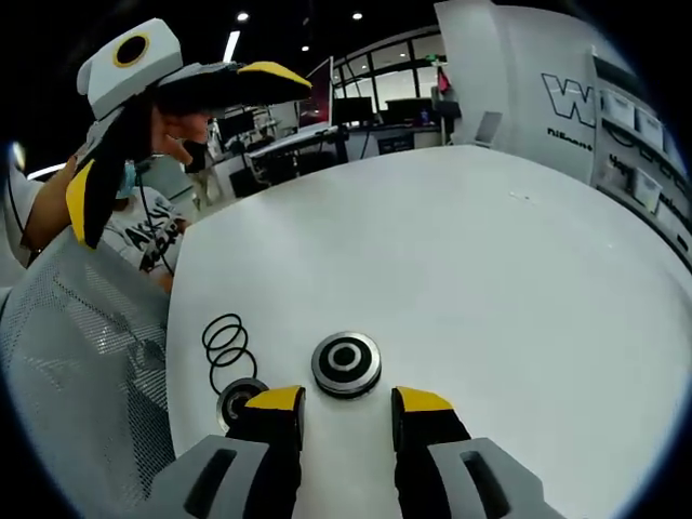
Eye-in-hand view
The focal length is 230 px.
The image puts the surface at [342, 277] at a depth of 21.7 cm.
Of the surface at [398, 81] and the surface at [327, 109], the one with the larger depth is the surface at [398, 81].
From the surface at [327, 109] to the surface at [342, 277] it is 57.9 cm.
